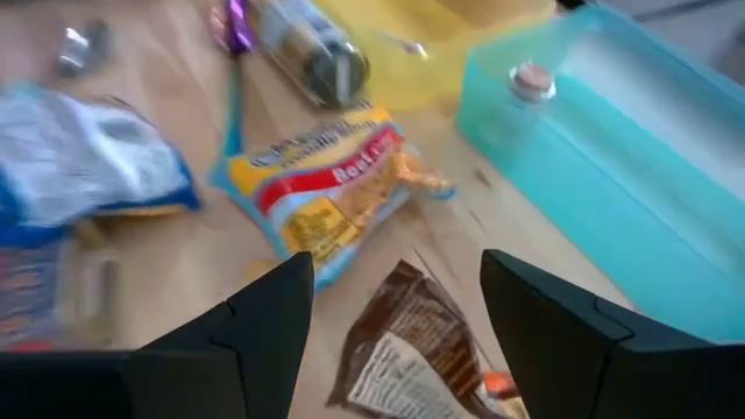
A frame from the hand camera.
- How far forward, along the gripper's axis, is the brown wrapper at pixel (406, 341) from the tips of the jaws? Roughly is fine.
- About 6 cm
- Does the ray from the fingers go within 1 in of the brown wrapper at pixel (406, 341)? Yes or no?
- No
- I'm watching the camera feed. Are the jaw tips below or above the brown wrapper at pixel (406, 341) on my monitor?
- Above
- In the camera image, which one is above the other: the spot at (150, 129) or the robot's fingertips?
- The spot at (150, 129)
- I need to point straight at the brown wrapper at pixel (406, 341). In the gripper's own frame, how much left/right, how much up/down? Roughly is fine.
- Right by 1 cm, then down by 7 cm
